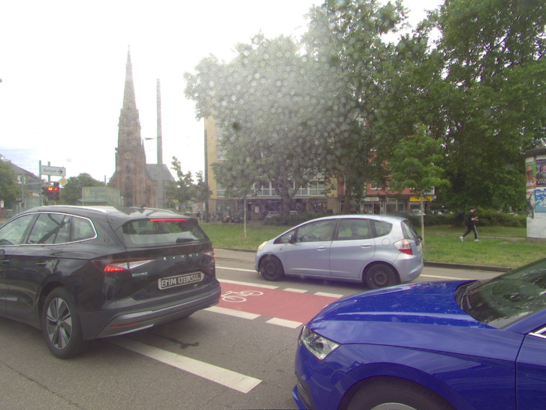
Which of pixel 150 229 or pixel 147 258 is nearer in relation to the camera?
pixel 147 258

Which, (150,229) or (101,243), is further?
(150,229)

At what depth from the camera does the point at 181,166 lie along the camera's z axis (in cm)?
2870

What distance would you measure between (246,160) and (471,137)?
573 inches

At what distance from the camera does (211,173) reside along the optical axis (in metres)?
51.1

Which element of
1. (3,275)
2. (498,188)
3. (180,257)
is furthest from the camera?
(498,188)

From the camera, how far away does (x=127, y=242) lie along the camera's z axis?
3393mm

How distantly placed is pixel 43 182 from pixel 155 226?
53.4m

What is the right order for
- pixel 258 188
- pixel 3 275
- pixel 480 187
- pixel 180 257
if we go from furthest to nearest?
pixel 258 188
pixel 480 187
pixel 3 275
pixel 180 257

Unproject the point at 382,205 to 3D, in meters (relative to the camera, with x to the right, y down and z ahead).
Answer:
(17.00, 0.04, 52.08)

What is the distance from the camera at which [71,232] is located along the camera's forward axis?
3.81 m

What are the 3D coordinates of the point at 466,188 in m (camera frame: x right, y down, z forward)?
(14.52, -1.21, 25.06)

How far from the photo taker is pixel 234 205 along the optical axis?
51.3 m

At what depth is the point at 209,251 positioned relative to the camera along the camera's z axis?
4.34 meters

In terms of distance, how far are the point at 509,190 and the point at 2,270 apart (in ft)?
84.9

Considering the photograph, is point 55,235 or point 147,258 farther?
point 55,235

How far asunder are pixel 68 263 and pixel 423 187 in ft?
42.6

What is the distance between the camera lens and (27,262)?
12.7 feet

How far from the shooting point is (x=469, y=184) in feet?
78.1

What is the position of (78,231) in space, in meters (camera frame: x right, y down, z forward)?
(-2.22, 0.29, 3.84)

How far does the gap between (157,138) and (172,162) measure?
513 cm

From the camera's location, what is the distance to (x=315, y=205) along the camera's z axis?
51.3m

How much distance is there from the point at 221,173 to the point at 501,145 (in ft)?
91.8
